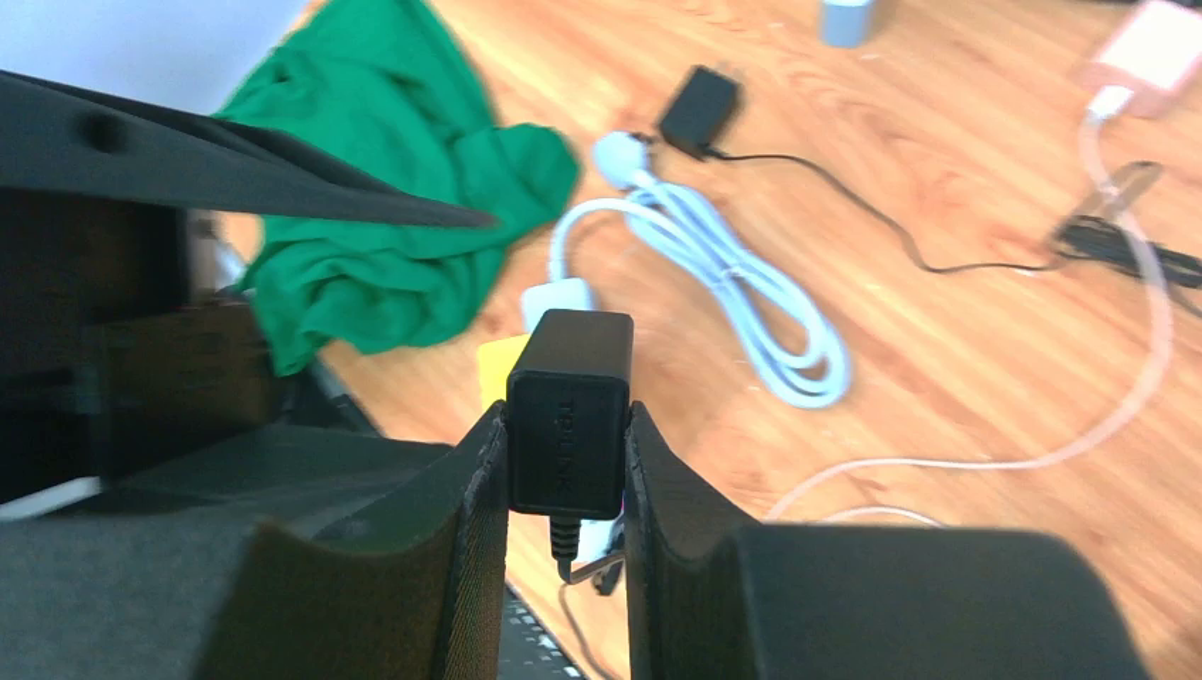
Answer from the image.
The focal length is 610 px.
Operator: Set the gripper width for the black adapter plug @ 703,106: how wide is it? Tell me briefly.
Robot: About 1.5 inches.
Operator: Okay, and how long is the black adapter plug @ 703,106? Tell me briefly.
Robot: Roughly 2.1 inches at its longest.
